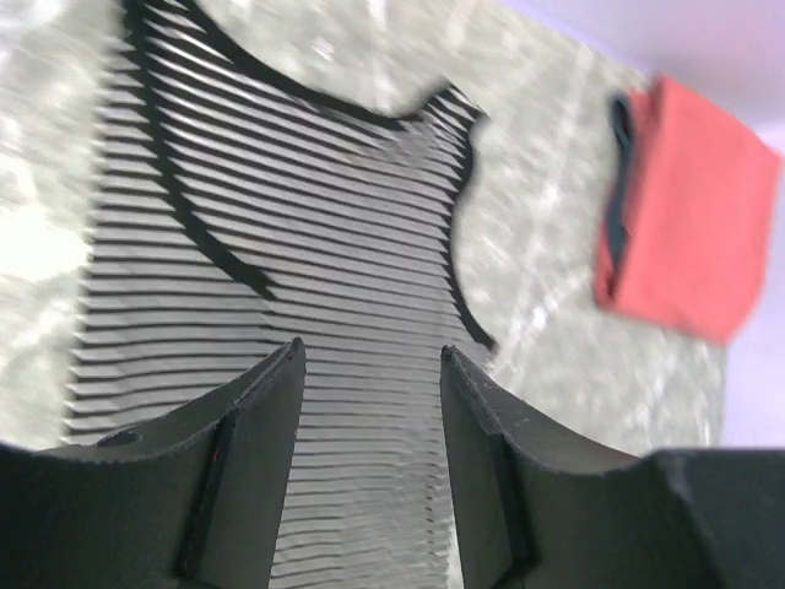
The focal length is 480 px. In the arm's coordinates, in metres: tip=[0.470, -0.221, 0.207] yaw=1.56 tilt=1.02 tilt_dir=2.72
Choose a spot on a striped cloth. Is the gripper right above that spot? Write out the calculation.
Striped cloth: pixel (271, 211)
Going straight down, the gripper lands at: (226, 328)
Error right in the image ≈ 0.027 m
Error up in the image ≈ 0.077 m
Image right, in the arm's axes = (cos(yaw), sin(yaw)) = (cos(1.56), sin(1.56)) = (0.011, 1.000)
Image up, in the arm's axes = (-sin(yaw), cos(yaw)) = (-1.000, 0.011)
Move = error right × image right + error up × image up = 0.027 × (0.011, 1.000) + 0.077 × (-1.000, 0.011) = (-0.077, 0.028) m
Target = tip + move = (0.470, -0.221) + (-0.077, 0.028) = (0.393, -0.193) m
Length of the move = √((-0.077)² + 0.028²) = 0.082 m
Lined up (within 0.02 m)? 0.082 ≥ 0.02, so no
